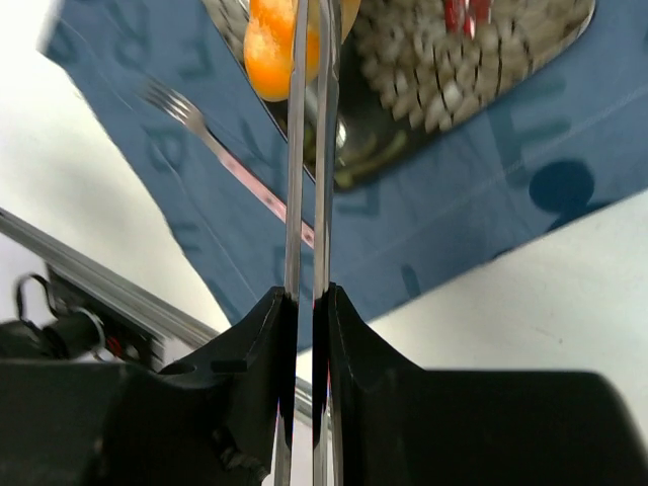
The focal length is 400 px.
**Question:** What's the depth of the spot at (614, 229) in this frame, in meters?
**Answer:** 0.236 meters

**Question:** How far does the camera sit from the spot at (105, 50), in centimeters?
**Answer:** 37.8 centimeters

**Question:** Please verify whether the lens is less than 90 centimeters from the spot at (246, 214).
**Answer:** Yes

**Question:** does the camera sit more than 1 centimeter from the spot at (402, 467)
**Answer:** Yes

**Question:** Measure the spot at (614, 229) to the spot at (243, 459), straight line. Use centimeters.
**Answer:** 25.8 centimeters

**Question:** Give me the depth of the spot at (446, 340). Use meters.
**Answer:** 0.315 meters

